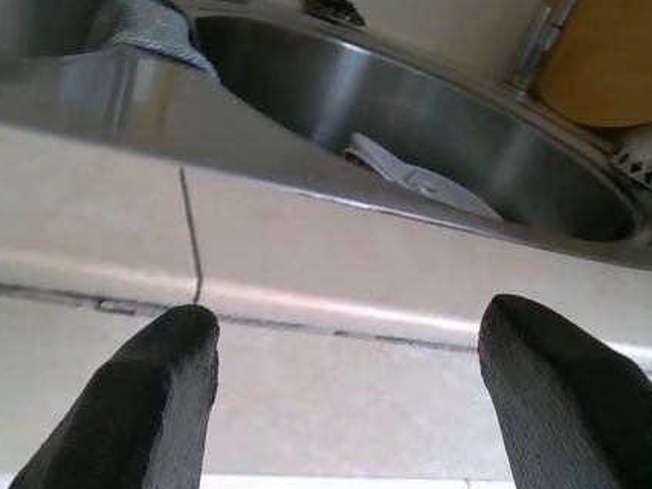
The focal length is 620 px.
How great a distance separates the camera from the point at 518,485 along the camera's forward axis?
0.303 ft

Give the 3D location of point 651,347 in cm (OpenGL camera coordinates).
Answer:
(12.7, -4.0, -24.3)

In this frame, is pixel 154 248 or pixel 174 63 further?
pixel 174 63

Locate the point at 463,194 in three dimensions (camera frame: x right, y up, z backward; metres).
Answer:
(0.139, 0.050, -0.638)

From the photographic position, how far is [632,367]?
7.6 centimetres

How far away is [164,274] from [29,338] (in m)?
0.038

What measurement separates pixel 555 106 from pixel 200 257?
0.642 metres

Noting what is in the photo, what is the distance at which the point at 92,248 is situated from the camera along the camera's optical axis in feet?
0.517

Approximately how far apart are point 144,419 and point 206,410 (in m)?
0.034

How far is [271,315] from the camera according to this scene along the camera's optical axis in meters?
0.173

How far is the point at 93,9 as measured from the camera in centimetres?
47.2

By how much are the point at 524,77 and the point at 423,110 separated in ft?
0.538

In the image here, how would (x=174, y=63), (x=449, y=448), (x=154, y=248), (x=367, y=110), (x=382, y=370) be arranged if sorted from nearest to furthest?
(x=154, y=248)
(x=382, y=370)
(x=449, y=448)
(x=174, y=63)
(x=367, y=110)

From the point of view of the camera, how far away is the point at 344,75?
0.634 meters

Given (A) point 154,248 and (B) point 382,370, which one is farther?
(B) point 382,370

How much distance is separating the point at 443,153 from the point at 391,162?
7.3 cm

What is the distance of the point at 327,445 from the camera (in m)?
0.215

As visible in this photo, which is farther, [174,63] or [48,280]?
[174,63]

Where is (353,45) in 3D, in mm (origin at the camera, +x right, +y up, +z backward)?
(27, 199, -627)

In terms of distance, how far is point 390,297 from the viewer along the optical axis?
7.77 inches

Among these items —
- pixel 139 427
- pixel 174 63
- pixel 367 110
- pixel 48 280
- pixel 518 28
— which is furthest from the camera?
pixel 518 28

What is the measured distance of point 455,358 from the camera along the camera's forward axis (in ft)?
0.667

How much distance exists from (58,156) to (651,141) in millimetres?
528
